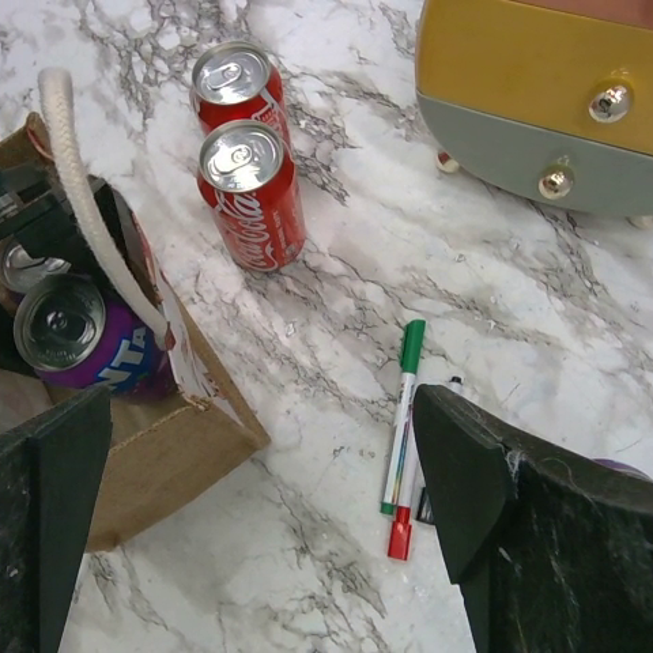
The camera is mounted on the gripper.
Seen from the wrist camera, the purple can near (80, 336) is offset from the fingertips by four inches to the left.
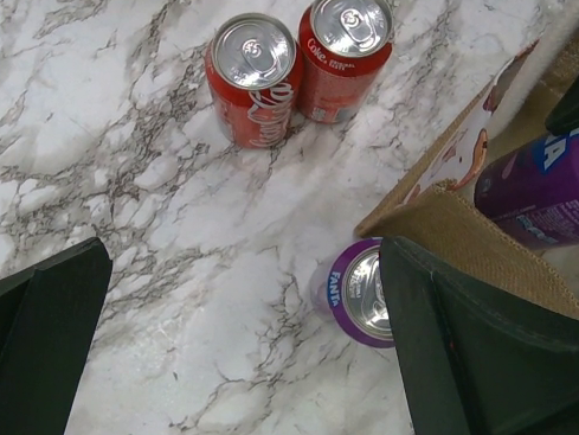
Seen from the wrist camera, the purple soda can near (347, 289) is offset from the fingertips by two inches to the right.
